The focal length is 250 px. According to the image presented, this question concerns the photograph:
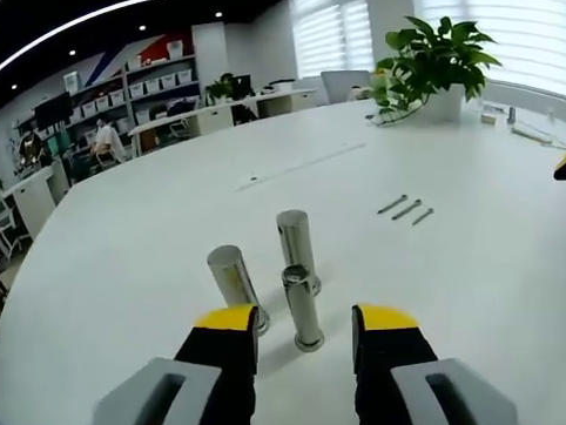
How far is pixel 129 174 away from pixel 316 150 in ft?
1.656

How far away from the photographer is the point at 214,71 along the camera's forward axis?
14.617 feet

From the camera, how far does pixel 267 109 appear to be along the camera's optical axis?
3.558 meters

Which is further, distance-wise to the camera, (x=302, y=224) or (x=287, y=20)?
(x=287, y=20)

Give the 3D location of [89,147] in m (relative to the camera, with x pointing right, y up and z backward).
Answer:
(-3.666, 1.137, -3.516)

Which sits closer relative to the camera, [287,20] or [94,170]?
[94,170]

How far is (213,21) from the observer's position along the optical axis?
13.474 ft

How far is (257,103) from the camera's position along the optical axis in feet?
12.259

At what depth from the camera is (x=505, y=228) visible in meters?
0.186

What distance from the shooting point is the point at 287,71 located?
13.771 feet

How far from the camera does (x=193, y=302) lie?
186mm

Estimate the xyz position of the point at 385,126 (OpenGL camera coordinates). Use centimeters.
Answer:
(28.6, 24.0, -62.4)

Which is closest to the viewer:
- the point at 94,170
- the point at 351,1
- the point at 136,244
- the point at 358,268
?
the point at 358,268

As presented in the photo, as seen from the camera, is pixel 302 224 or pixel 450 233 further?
pixel 450 233

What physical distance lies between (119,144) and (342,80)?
3513mm

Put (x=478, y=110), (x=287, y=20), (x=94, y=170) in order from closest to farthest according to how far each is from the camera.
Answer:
(x=478, y=110) → (x=94, y=170) → (x=287, y=20)

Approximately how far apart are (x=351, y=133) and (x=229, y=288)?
0.551 meters

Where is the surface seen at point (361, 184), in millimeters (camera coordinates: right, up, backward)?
(106, 37, -326)

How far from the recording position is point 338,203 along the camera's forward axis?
0.955 ft

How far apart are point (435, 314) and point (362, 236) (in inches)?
4.22

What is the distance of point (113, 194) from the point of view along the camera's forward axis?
1.539 ft

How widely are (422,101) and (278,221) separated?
28.12 inches

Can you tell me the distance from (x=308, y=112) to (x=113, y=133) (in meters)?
3.635
